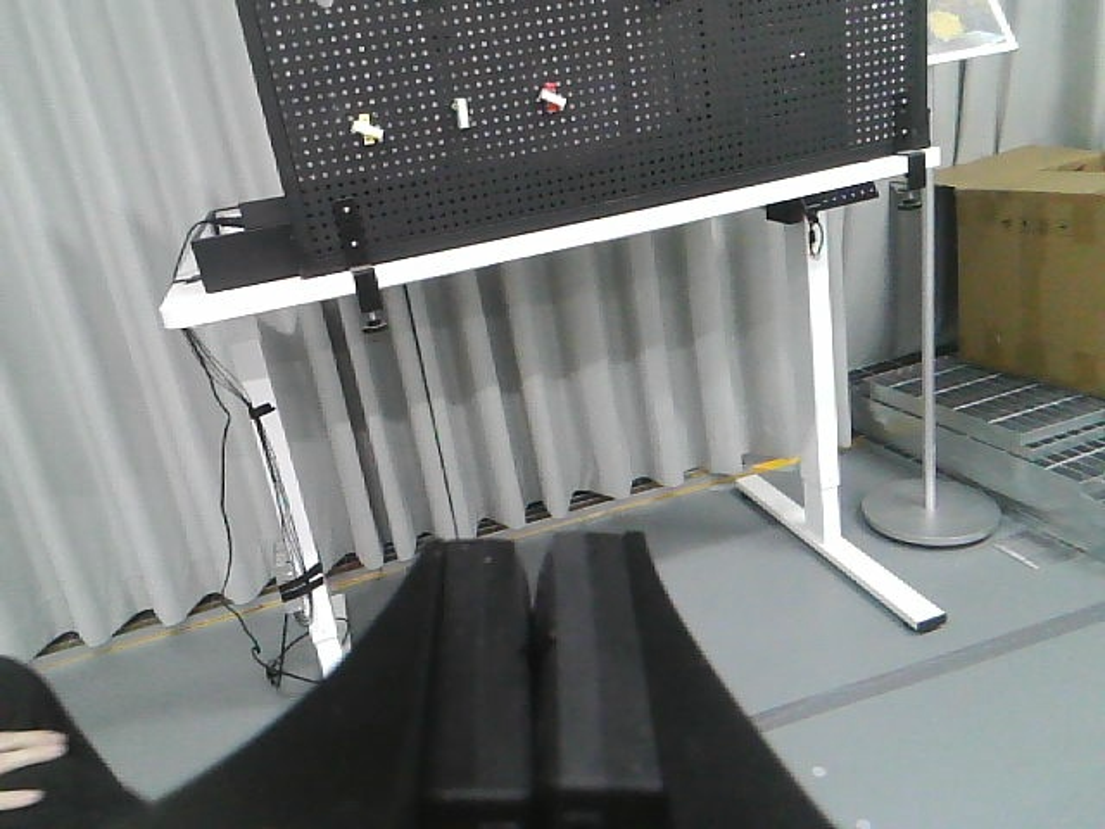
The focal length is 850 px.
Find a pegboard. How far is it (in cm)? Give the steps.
Pixel: (708, 95)
Endpoints: (271, 137), (926, 137)
Apparent size = 926 - 271 = 655 px
True size ≈ 99.5 cm
Distance from the camera = focal length * true size / apparent size = 850 * 99.5 / 655 = 129.1 cm
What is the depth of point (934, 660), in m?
1.489
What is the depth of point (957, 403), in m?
2.007
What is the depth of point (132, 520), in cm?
184.1
